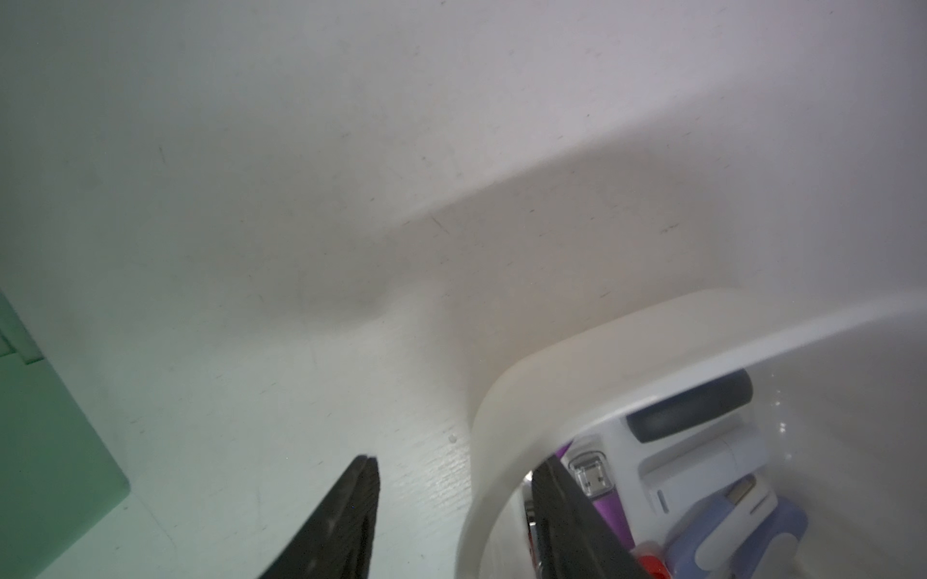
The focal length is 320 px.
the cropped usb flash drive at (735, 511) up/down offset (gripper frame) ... down: 0.066 metres
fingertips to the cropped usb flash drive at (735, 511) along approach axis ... 0.027 metres
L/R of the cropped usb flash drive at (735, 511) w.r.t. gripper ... right
